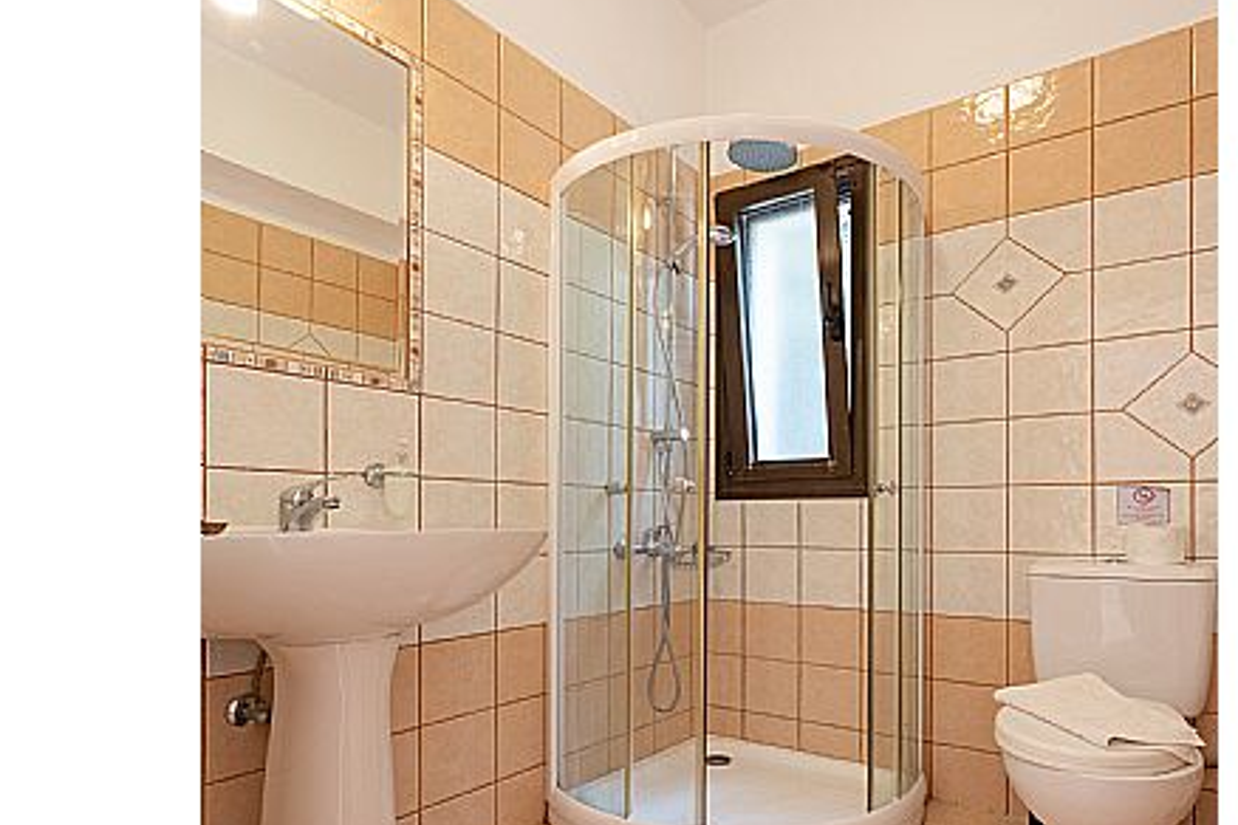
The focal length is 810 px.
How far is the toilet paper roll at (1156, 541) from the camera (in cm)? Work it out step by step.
Opposite edges: (1122, 544), (1184, 544)
Real size: about 14.6 cm
Size in the image = 1184 - 1122 = 62 px
Depth = focal length * real size / size in the image = 810 * 14.6 / 62 = 190.7 cm
